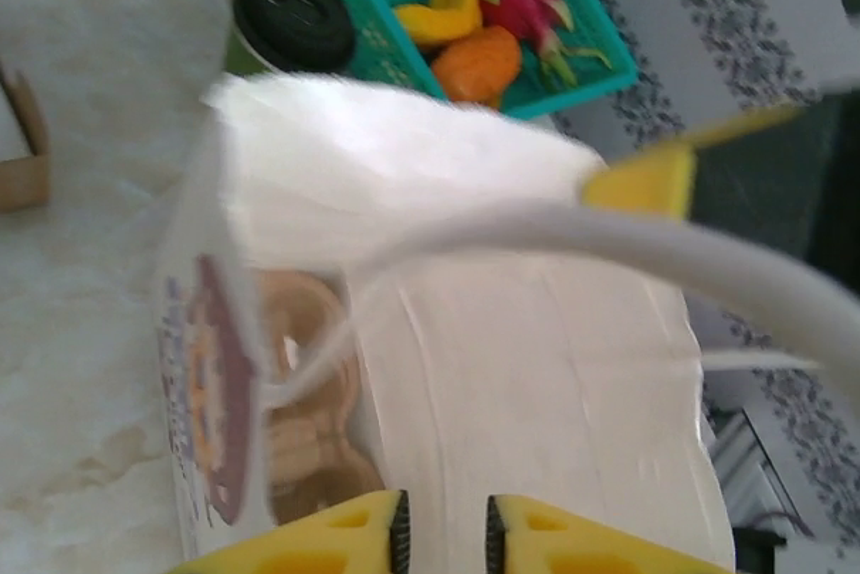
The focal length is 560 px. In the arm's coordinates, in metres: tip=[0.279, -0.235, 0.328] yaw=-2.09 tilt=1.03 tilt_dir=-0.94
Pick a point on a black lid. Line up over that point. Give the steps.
Black lid: pixel (291, 16)
Going straight down, the gripper lands at: (146, 560)
Gap right in the image ≈ -0.004 m
Gap up in the image ≈ 0.329 m
Image right, in the arm's axes = (cos(yaw), sin(yaw)) = (cos(-2.09), sin(-2.09)) = (-0.496, -0.868)
Image up, in the arm's axes = (-sin(yaw), cos(yaw)) = (0.868, -0.496)
Move = gap right · image right + gap up · image up = -0.004 · (-0.496, -0.868) + 0.329 · (0.868, -0.496) = (0.288, -0.160) m
New position = tip + move = (0.279, -0.235) + (0.288, -0.160) = (0.567, -0.395) m
Distance to move = √(0.288² + (-0.160)²) = 0.329 m
Lined up before the move (within 0.02 m)? 0.329 ≥ 0.02, so no
